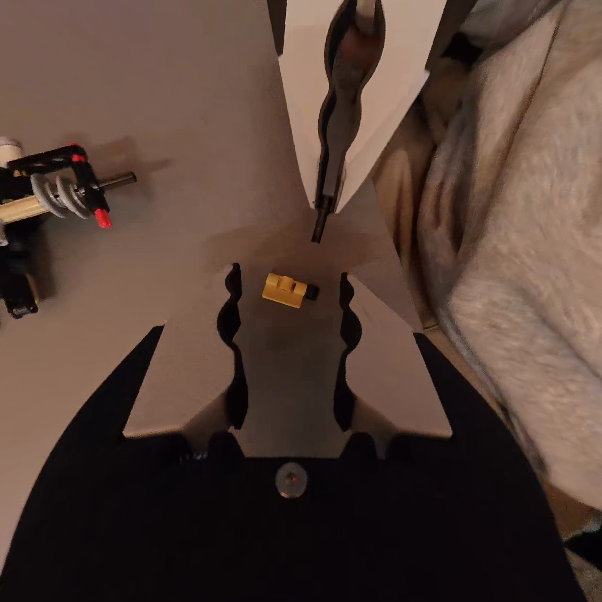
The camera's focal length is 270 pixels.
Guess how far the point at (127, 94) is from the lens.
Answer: About 164 mm.
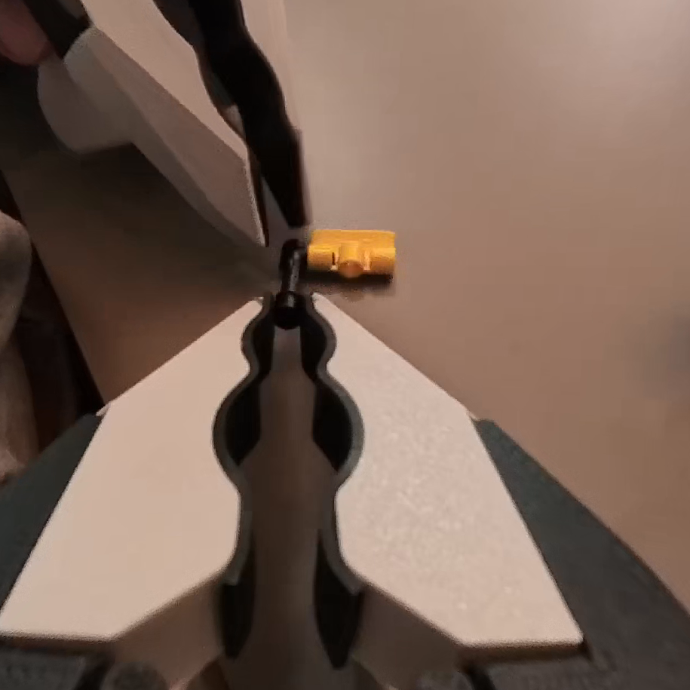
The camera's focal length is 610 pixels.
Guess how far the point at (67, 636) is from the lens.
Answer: About 61 mm.
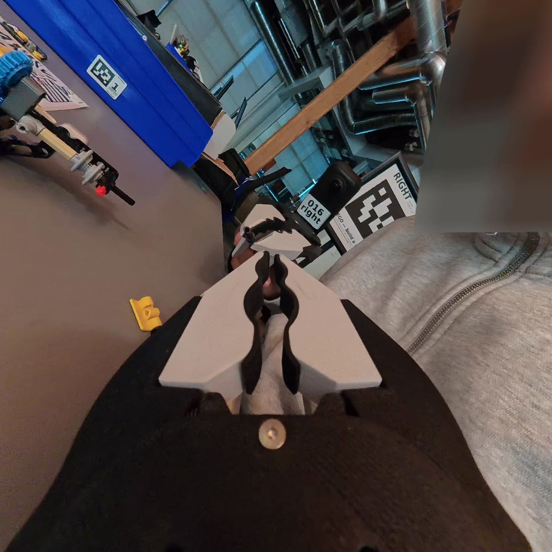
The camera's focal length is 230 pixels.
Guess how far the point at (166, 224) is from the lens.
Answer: About 274 mm.
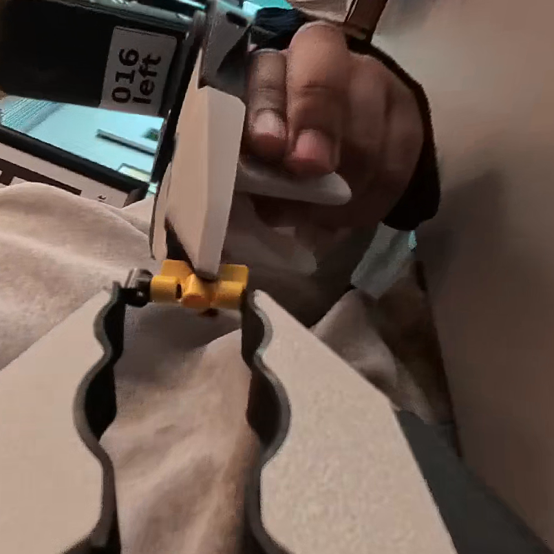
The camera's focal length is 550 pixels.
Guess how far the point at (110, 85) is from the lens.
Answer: About 256 mm.
